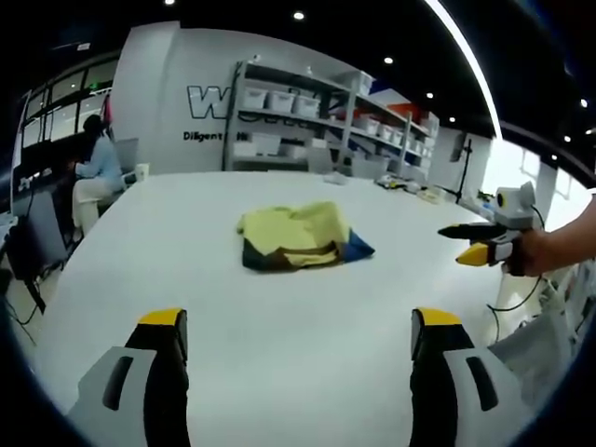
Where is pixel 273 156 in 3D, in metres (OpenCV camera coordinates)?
(-0.333, -0.776, 2.223)

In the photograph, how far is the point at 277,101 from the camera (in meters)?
1.934

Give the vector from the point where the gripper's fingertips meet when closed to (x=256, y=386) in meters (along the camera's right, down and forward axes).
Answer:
(-0.042, 0.113, 0.019)

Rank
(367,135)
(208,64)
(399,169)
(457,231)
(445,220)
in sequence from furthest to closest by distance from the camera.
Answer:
1. (399,169)
2. (367,135)
3. (208,64)
4. (445,220)
5. (457,231)

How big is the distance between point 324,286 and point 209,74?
9.131 ft

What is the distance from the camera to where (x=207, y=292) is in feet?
0.817

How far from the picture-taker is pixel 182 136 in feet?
6.584

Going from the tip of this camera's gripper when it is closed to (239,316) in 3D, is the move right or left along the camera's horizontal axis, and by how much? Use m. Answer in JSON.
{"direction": "left", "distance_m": 0.077}

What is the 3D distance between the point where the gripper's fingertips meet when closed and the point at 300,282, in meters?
0.191

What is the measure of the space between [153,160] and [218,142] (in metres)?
0.919

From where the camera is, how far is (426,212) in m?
0.890

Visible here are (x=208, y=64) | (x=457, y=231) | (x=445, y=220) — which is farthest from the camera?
(x=208, y=64)

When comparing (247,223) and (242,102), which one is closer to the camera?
(247,223)

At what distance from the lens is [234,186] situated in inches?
29.39

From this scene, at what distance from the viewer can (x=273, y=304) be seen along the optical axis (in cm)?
25.6

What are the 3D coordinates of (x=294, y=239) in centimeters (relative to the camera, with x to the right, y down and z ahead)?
(-1.4, 3.4, 39.5)

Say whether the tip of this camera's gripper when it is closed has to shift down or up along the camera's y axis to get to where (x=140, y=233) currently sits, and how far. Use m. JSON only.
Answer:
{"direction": "up", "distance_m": 0.027}

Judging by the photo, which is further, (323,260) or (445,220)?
(445,220)

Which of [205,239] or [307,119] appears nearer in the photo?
[205,239]

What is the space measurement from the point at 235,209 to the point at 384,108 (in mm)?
3158

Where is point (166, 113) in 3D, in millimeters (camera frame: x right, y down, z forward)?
(-1684, -1365, 1746)

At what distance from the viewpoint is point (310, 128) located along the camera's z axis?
113.39 inches

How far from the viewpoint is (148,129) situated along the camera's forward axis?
1.660m

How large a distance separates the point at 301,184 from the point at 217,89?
215.7 centimetres

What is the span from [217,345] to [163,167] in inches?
103.52

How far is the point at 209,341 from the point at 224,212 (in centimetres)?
37.7

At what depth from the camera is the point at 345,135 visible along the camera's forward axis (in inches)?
96.86
